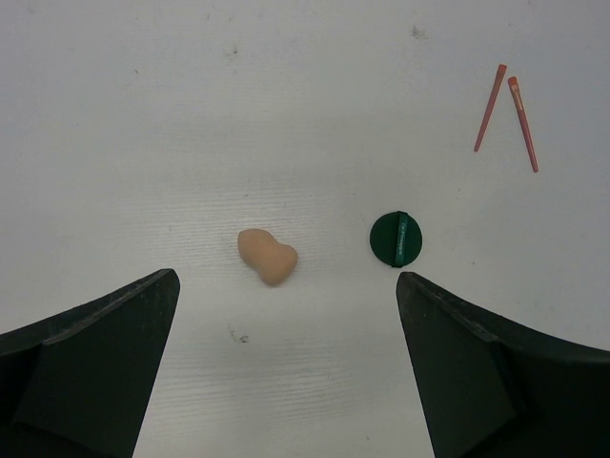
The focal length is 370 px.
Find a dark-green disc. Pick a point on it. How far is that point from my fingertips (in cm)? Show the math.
Where the fingertips would meet: at (287, 277), depth: about 14.9 cm
Dark-green disc: at (395, 233), depth: about 35.1 cm
Ahead = object depth - fingertip depth = 35.1 - 14.9 = 20.2 cm
Right of the fingertips: about 9.4 cm
Down from the fingertips: about -1.9 cm
Total distance = sqrt(ahead^2 + right^2 + down^2) = sqrt(20.2^2 + 9.4^2 + (-1.9)^2) = 22.4 cm
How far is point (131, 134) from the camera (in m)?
0.34
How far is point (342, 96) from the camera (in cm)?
36.9
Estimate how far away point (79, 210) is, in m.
0.33
